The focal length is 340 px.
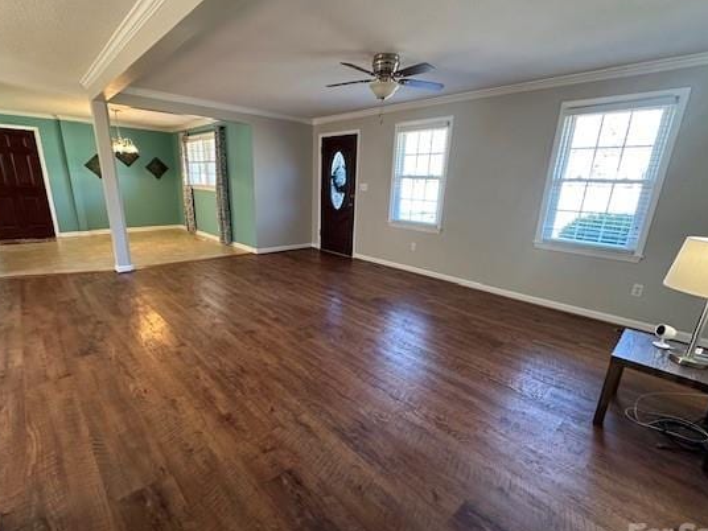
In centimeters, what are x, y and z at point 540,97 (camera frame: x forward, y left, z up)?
(390, -204, 183)

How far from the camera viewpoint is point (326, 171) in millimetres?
6577

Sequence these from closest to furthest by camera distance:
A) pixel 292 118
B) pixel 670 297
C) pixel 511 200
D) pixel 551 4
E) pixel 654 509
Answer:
pixel 654 509
pixel 551 4
pixel 670 297
pixel 511 200
pixel 292 118

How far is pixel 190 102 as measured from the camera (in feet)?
16.0

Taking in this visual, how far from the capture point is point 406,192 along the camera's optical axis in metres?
5.39

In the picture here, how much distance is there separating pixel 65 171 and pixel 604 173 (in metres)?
9.34

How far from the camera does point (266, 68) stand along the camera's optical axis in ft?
11.4

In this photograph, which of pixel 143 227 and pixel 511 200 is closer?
pixel 511 200

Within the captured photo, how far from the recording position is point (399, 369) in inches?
101

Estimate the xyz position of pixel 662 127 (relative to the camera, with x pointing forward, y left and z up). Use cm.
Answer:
(325, -279, 124)

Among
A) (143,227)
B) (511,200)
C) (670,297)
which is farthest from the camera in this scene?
(143,227)

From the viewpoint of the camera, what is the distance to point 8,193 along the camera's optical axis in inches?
250

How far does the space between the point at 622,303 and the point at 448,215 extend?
2219mm

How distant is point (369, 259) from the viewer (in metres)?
6.08

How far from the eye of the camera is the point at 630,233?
3.48m

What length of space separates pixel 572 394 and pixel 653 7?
8.28 feet

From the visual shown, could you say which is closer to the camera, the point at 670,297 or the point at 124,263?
the point at 670,297

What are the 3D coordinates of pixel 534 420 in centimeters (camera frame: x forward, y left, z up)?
(205, -110, -96)

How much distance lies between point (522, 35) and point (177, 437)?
3.60 metres

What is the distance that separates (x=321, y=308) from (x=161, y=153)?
275 inches

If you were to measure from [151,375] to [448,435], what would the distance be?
2024mm

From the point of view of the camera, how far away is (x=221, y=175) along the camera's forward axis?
21.6 ft
